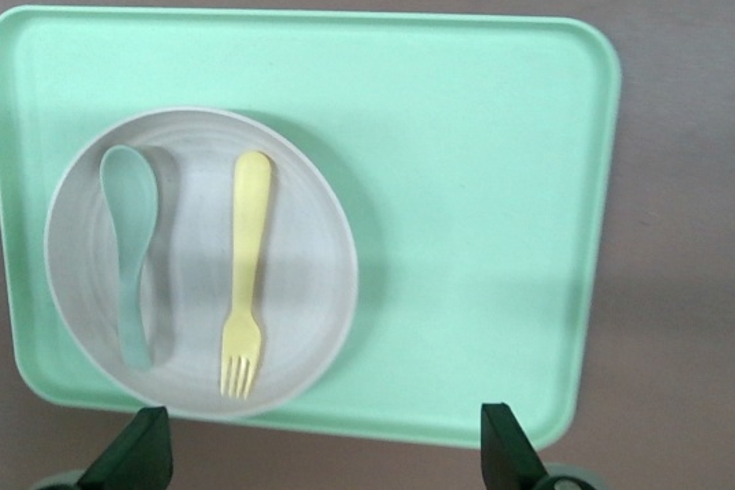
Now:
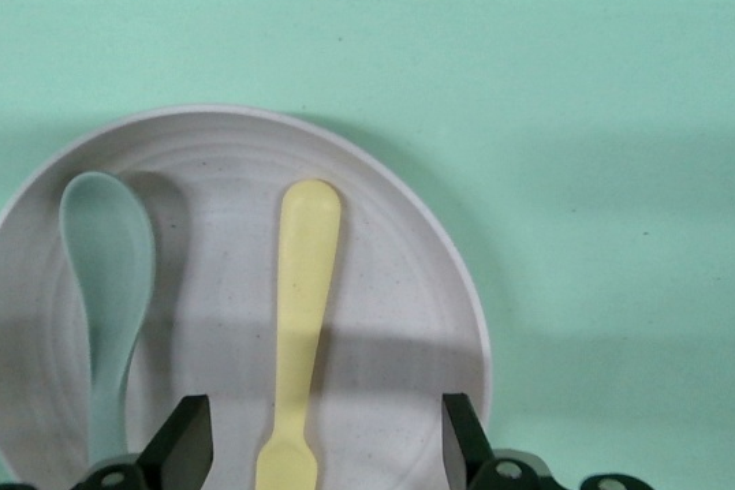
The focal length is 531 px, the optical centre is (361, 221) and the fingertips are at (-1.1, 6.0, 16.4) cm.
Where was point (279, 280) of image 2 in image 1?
[234, 214]
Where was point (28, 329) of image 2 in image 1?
[79, 246]
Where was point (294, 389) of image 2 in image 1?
[243, 285]
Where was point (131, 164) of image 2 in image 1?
[143, 141]
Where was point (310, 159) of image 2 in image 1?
[252, 138]
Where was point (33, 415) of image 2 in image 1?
[82, 300]
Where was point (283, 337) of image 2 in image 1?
[236, 251]
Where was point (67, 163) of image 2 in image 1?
[104, 140]
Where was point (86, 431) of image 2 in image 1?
[115, 312]
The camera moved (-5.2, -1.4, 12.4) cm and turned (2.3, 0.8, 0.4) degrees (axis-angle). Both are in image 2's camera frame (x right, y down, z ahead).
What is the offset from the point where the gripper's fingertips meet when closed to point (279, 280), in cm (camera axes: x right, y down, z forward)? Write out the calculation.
In image 1: (234, 214)
Lens distortion: small
With the camera's turn undone = (234, 214) rotated by (-2.3, -0.8, -0.4) degrees = (226, 236)
Disparity in x = 226 - 279 = -53 px
Pixels from centre = 226 - 361 = -135 px
Depth = (focal length * move right - pixels from centre * move ahead) / disparity = (531 * (-5.2) - (-135) * 12.4) / (-53) = (-2761.2 - (-1674)) / (-53) = -1087.2 / (-53) = 20.5 cm
Right of the camera = (x - centre x) * depth / focal length = (279 - 361) * 20.5 / 531 = -3.2 cm
Down from the camera = (y - centre y) * depth / focal length = (280 - 221) * 20.5 / 531 = 2.3 cm
Offset = (right, down, depth) - fingertips = (-3.2, 2.3, 20.5) - (-1.1, 6.0, 16.4) = (-2.1, -3.7, 4.1) cm
Is that point where the fingertips would close? no
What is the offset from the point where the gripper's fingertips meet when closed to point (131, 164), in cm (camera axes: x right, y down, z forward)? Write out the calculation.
In image 1: (143, 141)
Lens distortion: small
With the camera's turn undone = (143, 141) rotated by (-2.3, -0.8, -0.4) degrees = (135, 164)
Disparity in x = 135 - 131 = 4 px, too small to triangulate
Estimated depth ~ 20.0 cm
Right of the camera = (x - centre x) * depth / focal length = (131 - 361) * 20.0 / 531 = -8.7 cm
Down from the camera = (y - centre y) * depth / focal length = (164 - 221) * 20.0 / 531 = -2.1 cm
Offset = (right, down, depth) - fingertips = (-8.7, -2.1, 20.0) - (-1.1, 6.0, 16.4) = (-7.6, -8.1, 3.6) cm
Is that point where the fingertips would close? no
